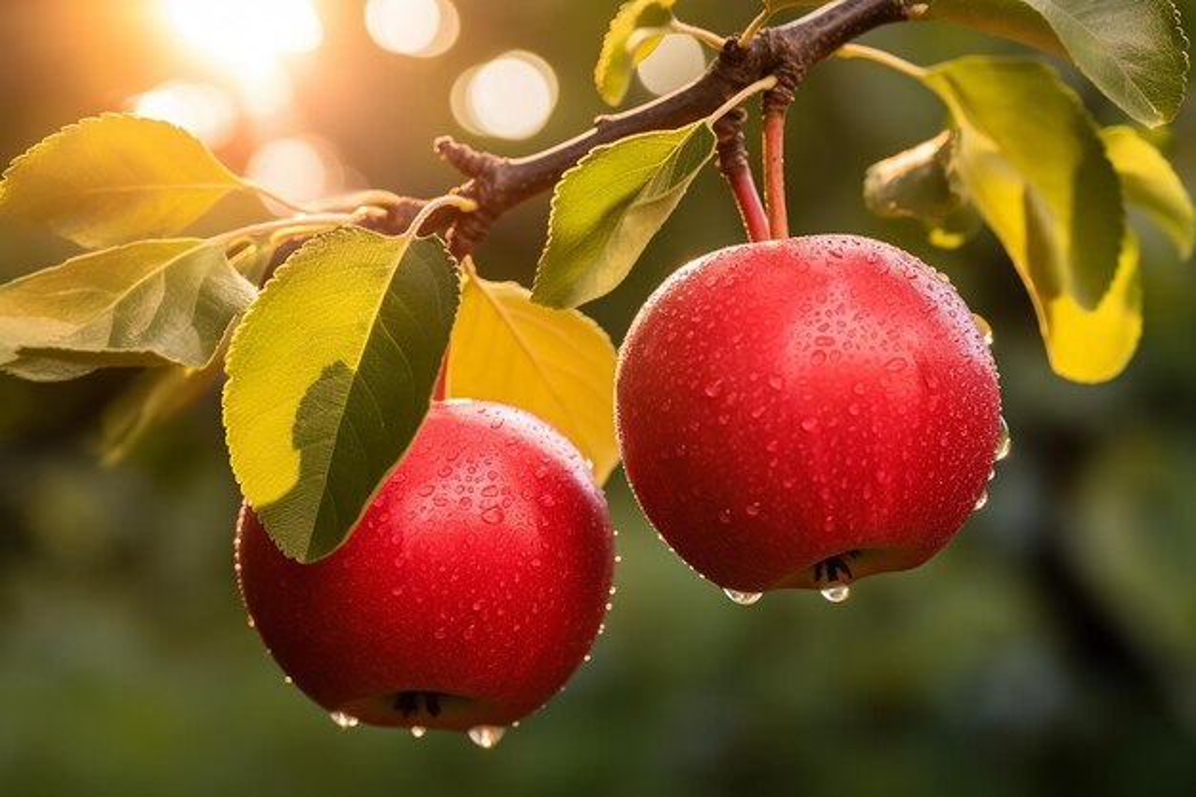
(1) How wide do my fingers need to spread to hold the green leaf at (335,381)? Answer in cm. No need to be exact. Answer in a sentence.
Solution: For the green leaf at (335,381), the width is 4 cm.
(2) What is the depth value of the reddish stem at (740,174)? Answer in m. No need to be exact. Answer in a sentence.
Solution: Along the camera's viewing axis, the reddish stem at (740,174) is 0.50 m out.
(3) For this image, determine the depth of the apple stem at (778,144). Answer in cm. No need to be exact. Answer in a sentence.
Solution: The camera is separated from the apple stem at (778,144) by 49 cm.
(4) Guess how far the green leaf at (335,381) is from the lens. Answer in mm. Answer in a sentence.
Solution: Along the camera's viewing axis, the green leaf at (335,381) is 429 mm out.
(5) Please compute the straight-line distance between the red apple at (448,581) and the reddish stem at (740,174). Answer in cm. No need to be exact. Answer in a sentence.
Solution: The distance of the red apple at (448,581) from the reddish stem at (740,174) is about 11 cm.
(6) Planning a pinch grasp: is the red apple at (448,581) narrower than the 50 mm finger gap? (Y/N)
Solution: N
